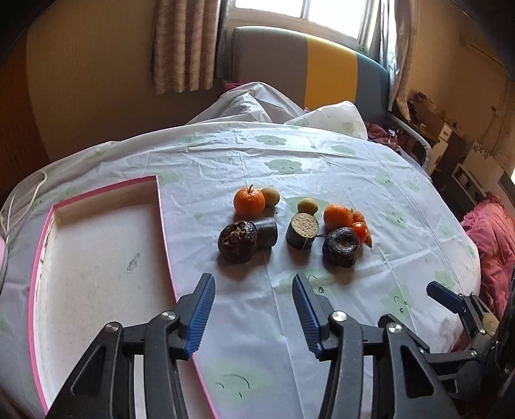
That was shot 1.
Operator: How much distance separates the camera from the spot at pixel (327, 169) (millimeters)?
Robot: 345mm
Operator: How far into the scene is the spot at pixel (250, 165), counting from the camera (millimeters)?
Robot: 320mm
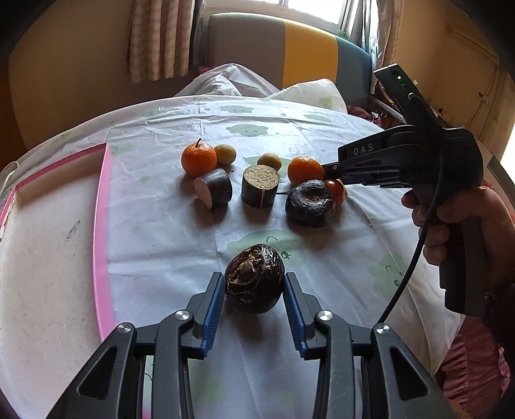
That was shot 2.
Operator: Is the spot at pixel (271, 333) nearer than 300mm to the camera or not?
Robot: yes
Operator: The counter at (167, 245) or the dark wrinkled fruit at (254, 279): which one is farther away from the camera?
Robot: the counter
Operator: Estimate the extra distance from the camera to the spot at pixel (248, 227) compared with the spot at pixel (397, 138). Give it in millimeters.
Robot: 74mm
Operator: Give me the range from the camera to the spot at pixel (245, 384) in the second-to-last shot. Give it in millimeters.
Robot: 127mm
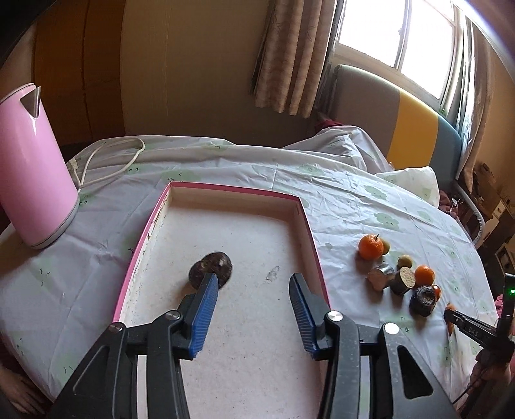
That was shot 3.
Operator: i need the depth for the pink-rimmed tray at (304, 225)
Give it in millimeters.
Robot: 242mm
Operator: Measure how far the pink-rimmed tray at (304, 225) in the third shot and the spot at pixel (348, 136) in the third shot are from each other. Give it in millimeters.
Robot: 610mm
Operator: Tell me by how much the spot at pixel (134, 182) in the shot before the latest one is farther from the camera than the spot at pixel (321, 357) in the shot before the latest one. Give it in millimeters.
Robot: 125mm
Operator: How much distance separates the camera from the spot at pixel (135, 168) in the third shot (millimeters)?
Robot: 316mm
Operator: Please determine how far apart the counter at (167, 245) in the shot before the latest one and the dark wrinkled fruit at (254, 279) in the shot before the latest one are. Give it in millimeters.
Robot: 82mm
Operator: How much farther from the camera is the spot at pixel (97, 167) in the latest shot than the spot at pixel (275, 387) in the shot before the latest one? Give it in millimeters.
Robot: 219mm
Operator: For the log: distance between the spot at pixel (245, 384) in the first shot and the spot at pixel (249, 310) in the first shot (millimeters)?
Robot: 71mm
